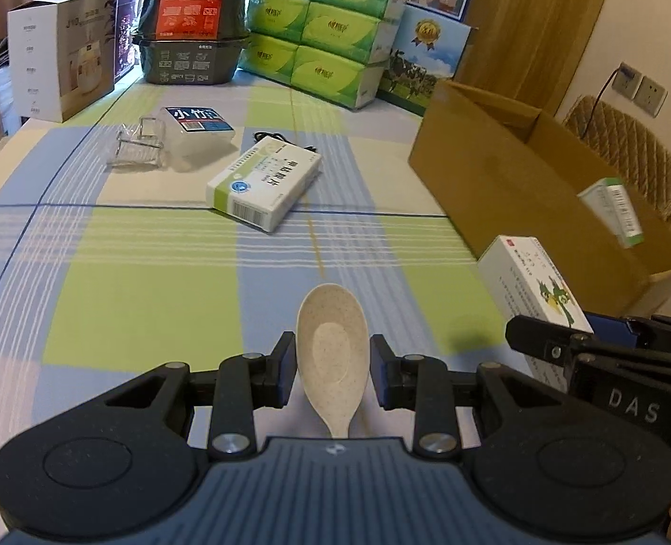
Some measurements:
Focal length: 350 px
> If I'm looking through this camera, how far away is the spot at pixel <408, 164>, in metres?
about 0.464 m
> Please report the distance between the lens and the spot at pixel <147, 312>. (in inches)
about 9.0 in
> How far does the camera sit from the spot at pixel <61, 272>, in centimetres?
about 22.5 cm
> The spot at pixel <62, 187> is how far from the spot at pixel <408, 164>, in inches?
about 17.0 in
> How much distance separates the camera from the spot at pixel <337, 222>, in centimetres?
about 34.4 cm
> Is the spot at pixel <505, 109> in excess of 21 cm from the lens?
yes
